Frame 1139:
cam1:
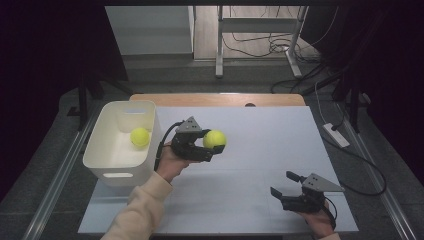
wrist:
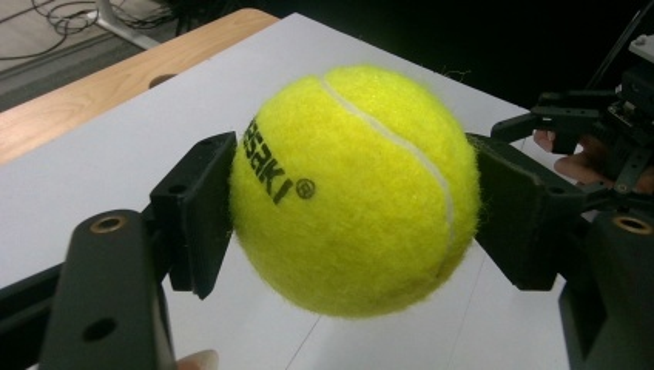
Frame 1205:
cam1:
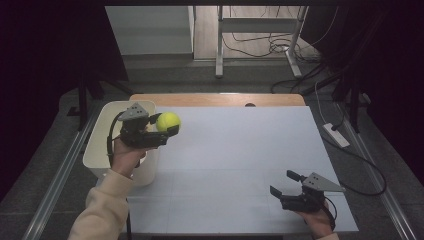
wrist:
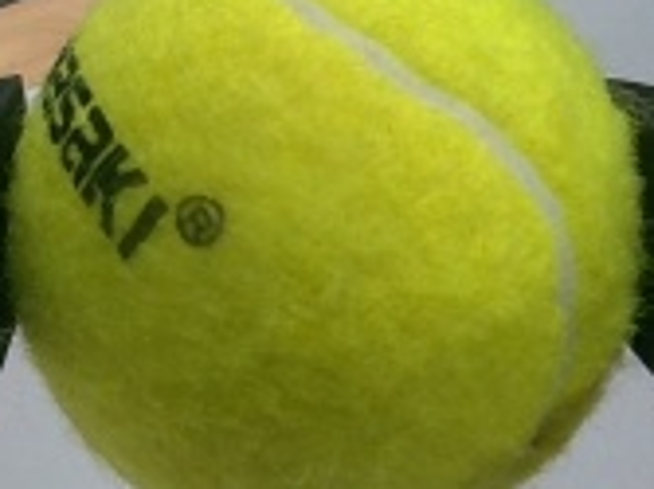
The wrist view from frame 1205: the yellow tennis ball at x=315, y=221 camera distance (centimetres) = 7.2
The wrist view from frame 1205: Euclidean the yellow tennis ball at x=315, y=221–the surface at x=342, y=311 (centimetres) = 0.8
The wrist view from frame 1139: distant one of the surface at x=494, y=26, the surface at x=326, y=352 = surface at x=494, y=26
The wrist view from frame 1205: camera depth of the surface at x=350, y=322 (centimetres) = 7.3
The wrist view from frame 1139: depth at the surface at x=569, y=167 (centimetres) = 30.8
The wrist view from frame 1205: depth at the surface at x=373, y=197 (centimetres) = 7.2
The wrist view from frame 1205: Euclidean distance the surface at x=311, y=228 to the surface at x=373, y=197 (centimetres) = 0.6
